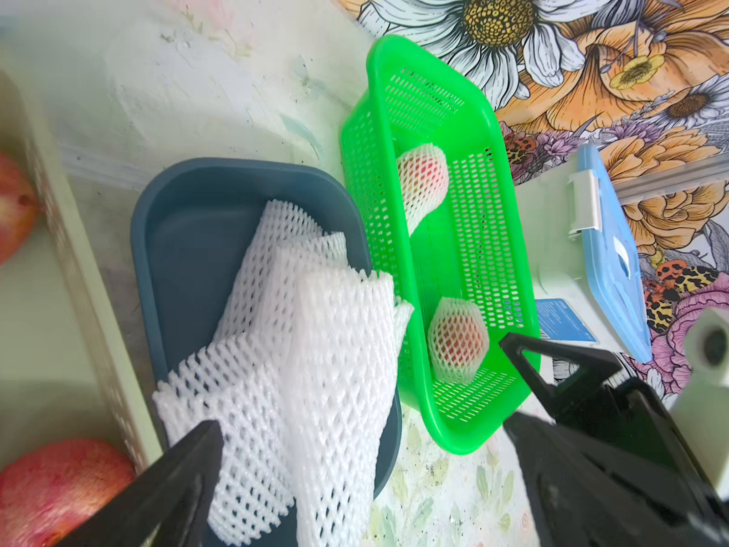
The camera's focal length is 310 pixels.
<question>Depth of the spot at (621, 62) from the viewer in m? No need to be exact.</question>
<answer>The camera is 0.45 metres from the spot at (621, 62).</answer>
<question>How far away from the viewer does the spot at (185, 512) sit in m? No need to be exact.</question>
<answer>0.08 metres or so.</answer>
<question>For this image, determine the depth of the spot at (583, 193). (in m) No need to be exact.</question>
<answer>0.41 metres, roughly.</answer>
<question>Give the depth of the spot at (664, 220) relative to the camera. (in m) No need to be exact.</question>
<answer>About 0.66 metres.</answer>
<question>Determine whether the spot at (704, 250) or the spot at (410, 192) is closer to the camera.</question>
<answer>Going with the spot at (410, 192).</answer>
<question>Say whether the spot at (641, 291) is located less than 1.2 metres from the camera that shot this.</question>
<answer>yes</answer>
